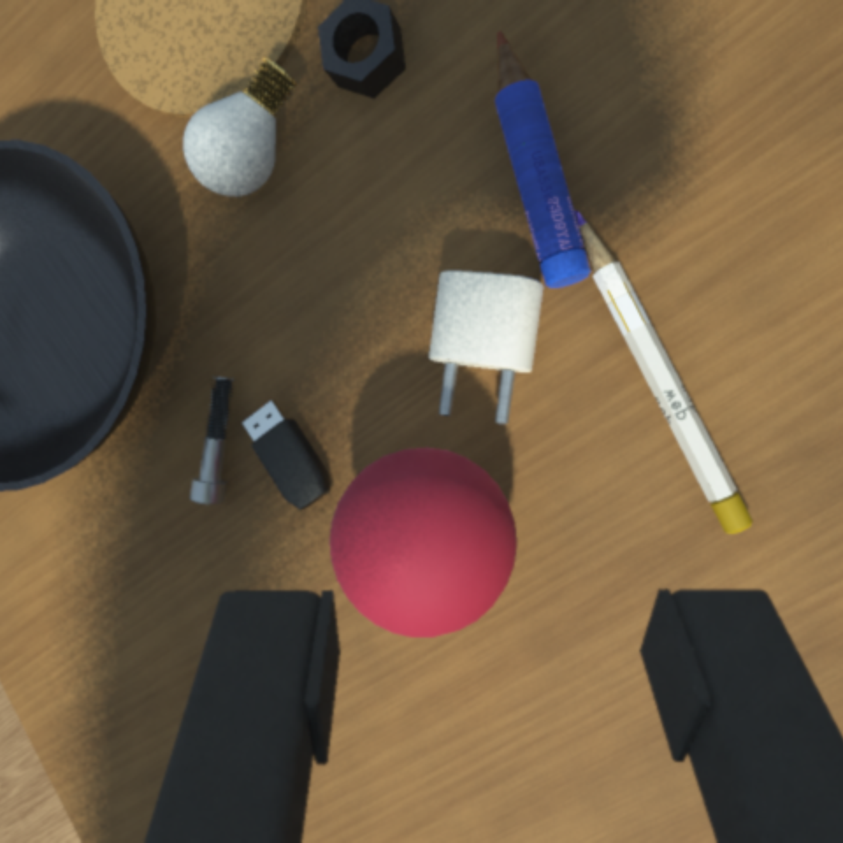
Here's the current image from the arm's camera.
- Would moving the gripper 300 mm in its pointing direction leave it still before the charger located at (485, 329)?
= No
- What is the Euclidean distance from the gripper fingertips to the bulb located at (237, 134) (mm)?
= 192
- Please estimate how far the ball located at (424, 541) lies ahead of the gripper tips along its pointing axis. (Unit: mm)
= 66
- How far should I advance the hand so its fingertips are level with the pencil located at (666, 385) (mm)?
= 114
- Would a move to the left bring the gripper in line with the bolt located at (213, 448)?
= Yes
- For the ball located at (424, 541), what's the left/right correction for the gripper (mm)? Use signs: + is right.
= -10
